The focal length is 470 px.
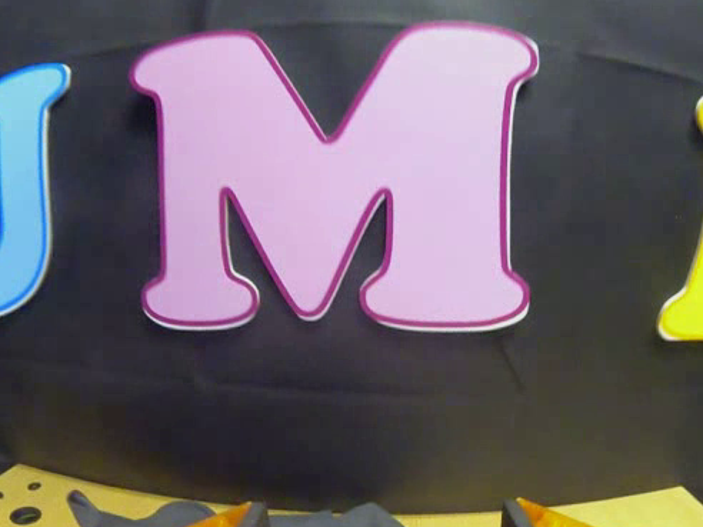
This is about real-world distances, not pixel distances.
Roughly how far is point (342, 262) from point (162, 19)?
31.1 cm

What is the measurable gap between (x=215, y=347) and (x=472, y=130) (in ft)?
1.046

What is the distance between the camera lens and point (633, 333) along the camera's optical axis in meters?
0.398

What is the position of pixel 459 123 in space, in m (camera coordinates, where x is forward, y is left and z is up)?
(0.354, -0.086, 0.132)

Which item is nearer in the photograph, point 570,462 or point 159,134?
point 159,134

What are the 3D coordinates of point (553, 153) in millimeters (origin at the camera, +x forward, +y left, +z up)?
(358, -171, 112)

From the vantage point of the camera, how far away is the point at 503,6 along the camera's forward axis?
0.330 m

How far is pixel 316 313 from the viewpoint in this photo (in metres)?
0.399

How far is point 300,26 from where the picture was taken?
0.342 m

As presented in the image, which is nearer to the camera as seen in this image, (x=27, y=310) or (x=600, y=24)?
(x=600, y=24)

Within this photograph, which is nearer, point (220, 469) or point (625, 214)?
point (625, 214)

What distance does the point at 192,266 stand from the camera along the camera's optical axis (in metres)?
0.389

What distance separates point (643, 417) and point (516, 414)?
6.86 inches

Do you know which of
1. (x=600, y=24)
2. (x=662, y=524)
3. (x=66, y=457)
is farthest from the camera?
(x=66, y=457)

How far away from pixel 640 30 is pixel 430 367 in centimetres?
43.4

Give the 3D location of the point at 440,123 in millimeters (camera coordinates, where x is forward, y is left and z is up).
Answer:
(355, -71, 131)

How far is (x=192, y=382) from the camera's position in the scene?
0.434 meters

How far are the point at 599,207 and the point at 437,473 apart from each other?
372 millimetres

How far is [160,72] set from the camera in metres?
0.351

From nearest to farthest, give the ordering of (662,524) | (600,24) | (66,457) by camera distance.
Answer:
(600,24) → (662,524) → (66,457)

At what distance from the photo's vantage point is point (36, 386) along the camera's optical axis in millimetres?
457

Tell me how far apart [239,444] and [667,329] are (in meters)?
0.492

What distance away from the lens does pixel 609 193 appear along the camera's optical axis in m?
0.364
